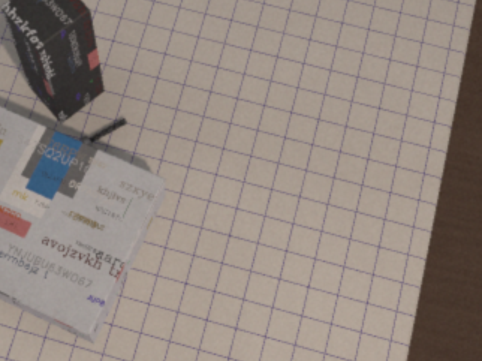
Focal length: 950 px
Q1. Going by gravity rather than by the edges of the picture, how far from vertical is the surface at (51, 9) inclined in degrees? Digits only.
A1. 90

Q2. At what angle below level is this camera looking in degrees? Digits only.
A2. 72

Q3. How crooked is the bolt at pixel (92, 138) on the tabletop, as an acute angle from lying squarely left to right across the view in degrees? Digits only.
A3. 32

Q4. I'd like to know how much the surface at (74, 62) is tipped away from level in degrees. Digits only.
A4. 90

